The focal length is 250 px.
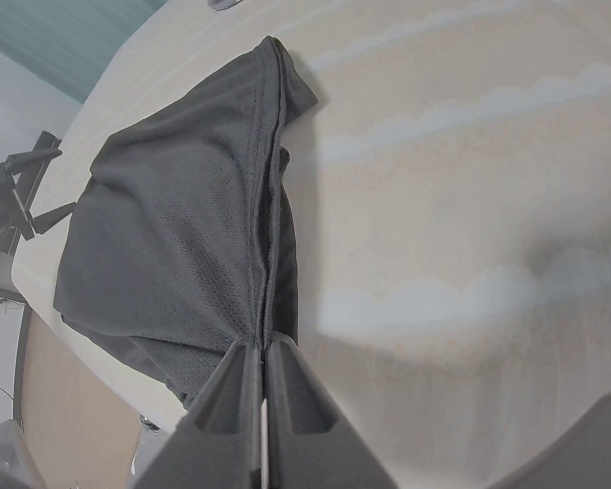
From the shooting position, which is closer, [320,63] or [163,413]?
[163,413]

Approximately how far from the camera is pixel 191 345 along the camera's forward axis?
0.356 ft

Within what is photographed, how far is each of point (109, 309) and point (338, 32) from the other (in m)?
0.255

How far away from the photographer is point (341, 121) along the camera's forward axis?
0.400ft

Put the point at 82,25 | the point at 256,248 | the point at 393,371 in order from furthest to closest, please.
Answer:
the point at 82,25 > the point at 256,248 > the point at 393,371

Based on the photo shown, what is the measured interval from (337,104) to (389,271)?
9.2 cm

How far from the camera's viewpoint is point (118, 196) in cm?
17.1

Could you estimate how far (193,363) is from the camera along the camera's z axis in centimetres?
10.8

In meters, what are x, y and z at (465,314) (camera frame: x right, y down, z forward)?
(0.054, 0.024, 0.079)

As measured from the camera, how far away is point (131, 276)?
137 millimetres

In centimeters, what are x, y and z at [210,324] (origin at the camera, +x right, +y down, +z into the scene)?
(-4.2, 3.7, 10.8)

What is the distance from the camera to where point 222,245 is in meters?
0.115

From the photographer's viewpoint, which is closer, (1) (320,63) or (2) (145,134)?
(1) (320,63)

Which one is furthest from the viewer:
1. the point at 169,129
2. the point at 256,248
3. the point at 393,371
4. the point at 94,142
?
the point at 94,142

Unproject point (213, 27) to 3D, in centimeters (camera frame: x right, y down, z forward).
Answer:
(-11.9, -30.6, 25.8)

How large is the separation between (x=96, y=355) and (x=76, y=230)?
12.8 centimetres

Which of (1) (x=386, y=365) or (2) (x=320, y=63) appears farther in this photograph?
(2) (x=320, y=63)

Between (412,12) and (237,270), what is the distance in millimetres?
191

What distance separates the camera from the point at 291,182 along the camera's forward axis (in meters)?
0.124

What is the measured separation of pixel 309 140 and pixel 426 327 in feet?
0.334

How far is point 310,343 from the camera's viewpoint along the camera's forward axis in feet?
0.324

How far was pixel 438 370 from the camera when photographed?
3.06 inches

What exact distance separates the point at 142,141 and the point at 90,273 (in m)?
0.121
